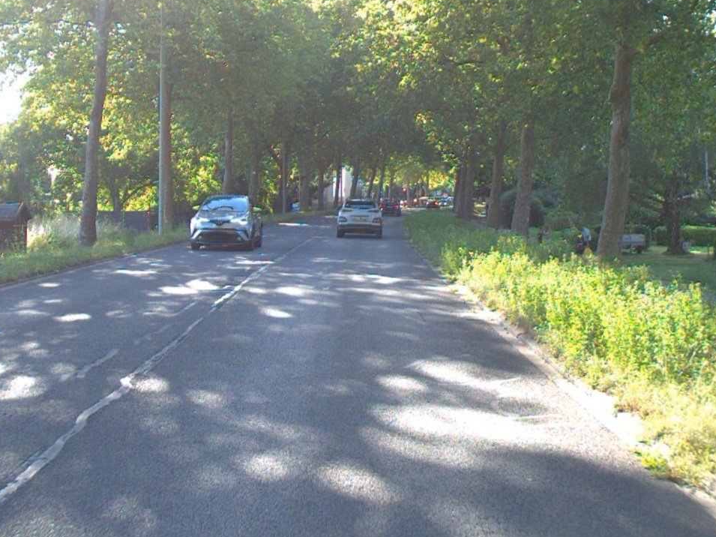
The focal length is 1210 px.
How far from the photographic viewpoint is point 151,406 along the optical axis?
29.4 ft

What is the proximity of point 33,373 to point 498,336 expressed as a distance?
19.1 feet

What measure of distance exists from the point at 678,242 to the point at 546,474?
5670 cm

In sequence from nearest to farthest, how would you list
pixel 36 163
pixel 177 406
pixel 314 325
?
pixel 177 406, pixel 314 325, pixel 36 163

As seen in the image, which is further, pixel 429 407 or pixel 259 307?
pixel 259 307

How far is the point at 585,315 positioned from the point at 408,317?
4.25 m

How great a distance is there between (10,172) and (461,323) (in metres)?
67.3

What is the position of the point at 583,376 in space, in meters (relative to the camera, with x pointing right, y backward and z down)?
(1.93, -10.43, 0.88)

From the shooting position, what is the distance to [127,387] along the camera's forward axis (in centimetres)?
965

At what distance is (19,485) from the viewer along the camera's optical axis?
637 cm

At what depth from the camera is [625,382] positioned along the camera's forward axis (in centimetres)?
973

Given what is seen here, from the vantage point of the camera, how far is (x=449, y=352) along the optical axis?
1235 centimetres

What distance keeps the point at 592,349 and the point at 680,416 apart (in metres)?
3.56

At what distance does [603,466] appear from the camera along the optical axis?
720cm

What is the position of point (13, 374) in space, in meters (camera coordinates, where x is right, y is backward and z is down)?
(-2.89, -10.26, 0.85)

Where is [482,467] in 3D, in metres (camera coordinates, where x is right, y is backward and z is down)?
(0.72, -7.06, 1.09)

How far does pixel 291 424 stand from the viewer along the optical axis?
27.3ft

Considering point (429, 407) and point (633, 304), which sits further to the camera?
point (633, 304)

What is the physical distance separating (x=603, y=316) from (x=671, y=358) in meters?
2.34

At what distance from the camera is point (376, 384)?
1014 centimetres

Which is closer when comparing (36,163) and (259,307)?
(259,307)

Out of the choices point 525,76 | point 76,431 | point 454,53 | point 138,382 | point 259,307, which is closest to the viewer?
point 76,431

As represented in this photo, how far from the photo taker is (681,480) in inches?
270
